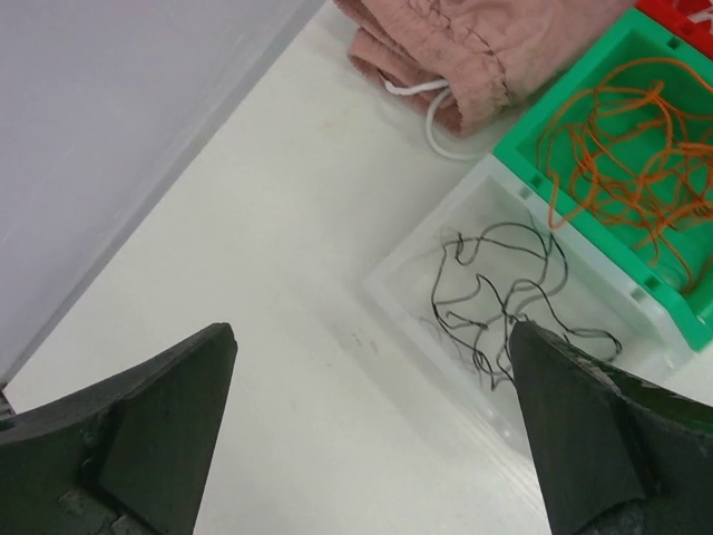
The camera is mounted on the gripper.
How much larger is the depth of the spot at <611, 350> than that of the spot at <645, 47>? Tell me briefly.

The spot at <611, 350> is 5.3 cm farther back.

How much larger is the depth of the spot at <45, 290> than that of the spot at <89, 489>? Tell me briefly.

The spot at <45, 290> is 41.8 cm farther back.

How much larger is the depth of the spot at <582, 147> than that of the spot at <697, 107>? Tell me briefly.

The spot at <582, 147> is 5.4 cm farther back.

